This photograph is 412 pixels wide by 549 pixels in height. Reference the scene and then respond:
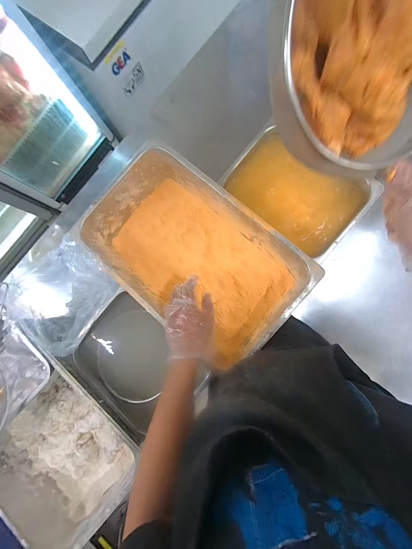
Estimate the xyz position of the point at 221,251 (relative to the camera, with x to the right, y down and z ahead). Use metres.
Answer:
(0.044, -0.067, 0.664)

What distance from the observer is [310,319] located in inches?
26.39

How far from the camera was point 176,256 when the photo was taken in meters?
0.677

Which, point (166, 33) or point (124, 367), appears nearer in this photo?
point (124, 367)

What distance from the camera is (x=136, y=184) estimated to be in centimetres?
62.8

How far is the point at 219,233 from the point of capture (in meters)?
0.664

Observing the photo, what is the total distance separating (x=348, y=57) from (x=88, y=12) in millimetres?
1070

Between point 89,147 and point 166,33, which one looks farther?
point 89,147

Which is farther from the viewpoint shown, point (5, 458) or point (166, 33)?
point (166, 33)

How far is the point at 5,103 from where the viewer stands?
36.30 inches

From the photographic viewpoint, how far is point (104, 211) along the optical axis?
60.6cm

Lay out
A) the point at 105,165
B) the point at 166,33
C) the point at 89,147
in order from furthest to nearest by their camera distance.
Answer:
the point at 89,147 > the point at 166,33 > the point at 105,165

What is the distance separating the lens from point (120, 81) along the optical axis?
3.251ft

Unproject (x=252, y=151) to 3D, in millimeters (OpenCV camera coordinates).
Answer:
(115, -306, 575)

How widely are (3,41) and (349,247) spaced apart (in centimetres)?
132.2

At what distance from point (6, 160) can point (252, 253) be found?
1189 millimetres

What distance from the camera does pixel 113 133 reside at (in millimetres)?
1290

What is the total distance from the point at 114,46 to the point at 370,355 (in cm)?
139.8

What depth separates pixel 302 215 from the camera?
58.5 cm

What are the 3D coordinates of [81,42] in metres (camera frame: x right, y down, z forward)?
(-0.457, -0.849, 0.845)

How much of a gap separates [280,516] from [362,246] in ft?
1.920

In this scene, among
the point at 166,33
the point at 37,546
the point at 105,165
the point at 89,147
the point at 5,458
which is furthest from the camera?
the point at 89,147

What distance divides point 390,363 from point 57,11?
4.950 ft
